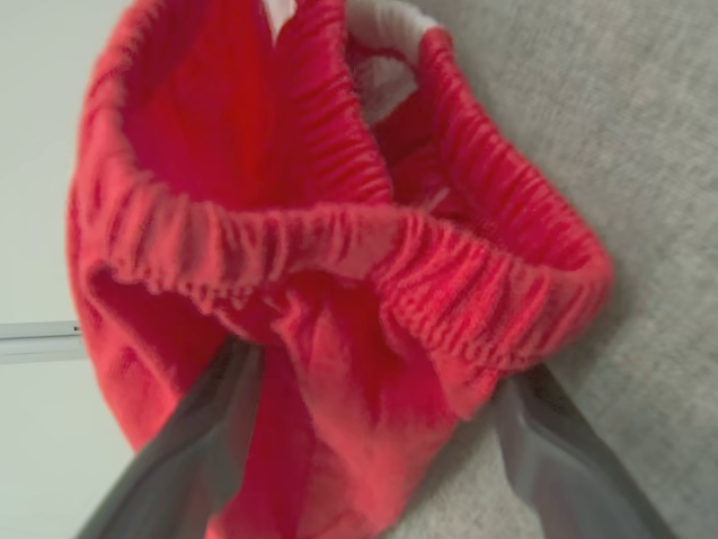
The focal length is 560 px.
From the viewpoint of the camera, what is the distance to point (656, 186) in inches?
3.07

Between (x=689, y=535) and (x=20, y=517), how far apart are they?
1.147 meters

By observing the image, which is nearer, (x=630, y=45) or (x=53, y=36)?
(x=630, y=45)

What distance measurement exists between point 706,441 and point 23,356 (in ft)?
2.768

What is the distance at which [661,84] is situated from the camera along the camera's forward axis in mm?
77

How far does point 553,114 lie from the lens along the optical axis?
0.094 m

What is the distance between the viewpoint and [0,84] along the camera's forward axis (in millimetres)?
540

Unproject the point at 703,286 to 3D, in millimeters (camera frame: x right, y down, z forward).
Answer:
(45, 2, 73)

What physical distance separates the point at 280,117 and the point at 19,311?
73.3 centimetres

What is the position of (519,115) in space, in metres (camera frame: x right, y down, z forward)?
(0.029, -0.027, 0.101)

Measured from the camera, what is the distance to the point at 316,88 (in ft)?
0.358

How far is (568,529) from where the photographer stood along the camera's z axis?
68 mm

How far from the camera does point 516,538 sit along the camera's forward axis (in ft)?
0.341

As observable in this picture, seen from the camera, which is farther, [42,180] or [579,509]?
[42,180]

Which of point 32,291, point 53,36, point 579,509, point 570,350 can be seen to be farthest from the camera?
point 32,291

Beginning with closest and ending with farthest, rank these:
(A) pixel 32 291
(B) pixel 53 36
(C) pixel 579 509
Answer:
(C) pixel 579 509, (B) pixel 53 36, (A) pixel 32 291

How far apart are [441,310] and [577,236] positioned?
0.94 inches

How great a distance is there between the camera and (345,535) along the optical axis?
0.135 m

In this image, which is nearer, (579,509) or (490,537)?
(579,509)

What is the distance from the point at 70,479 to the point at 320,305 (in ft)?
3.380

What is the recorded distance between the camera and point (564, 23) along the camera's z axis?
0.091 meters

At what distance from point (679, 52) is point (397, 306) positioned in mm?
52

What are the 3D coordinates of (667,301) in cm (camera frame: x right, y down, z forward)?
(4.3, 0.4, 7.7)
